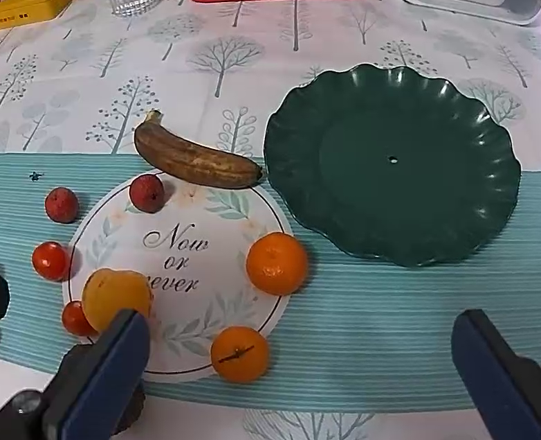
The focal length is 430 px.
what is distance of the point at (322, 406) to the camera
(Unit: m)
0.275 metres

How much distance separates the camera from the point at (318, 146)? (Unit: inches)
15.5 inches

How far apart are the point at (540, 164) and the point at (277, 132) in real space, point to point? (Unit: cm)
27.9 centimetres

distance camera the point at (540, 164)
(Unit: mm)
378 millimetres

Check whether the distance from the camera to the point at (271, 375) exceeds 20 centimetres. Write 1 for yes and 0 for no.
1

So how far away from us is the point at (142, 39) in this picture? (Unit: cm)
53.9 centimetres

